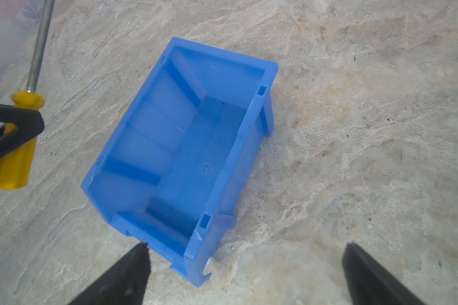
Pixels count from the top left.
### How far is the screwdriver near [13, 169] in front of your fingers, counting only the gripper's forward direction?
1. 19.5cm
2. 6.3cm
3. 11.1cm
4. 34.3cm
2. 6.3cm

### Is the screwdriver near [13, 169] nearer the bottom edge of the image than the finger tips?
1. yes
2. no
2. no

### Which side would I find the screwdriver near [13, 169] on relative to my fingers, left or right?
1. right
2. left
2. left

